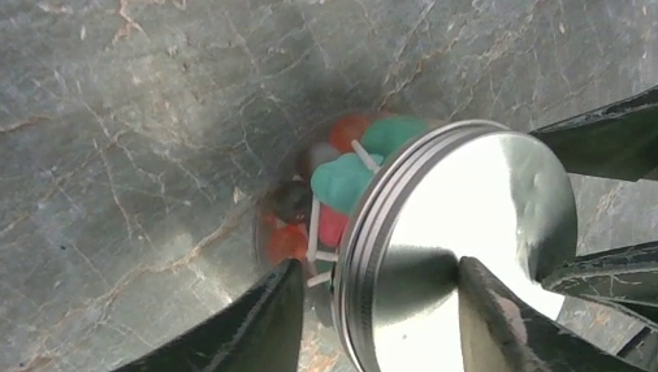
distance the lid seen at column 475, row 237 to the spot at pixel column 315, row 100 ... 7.2cm
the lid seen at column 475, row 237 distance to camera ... 14.6cm
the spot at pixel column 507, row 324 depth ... 9.4cm
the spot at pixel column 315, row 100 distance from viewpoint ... 18.6cm
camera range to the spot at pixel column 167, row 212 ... 16.7cm
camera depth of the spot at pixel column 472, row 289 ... 11.6cm
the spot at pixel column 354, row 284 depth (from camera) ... 13.7cm
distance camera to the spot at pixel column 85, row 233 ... 15.7cm
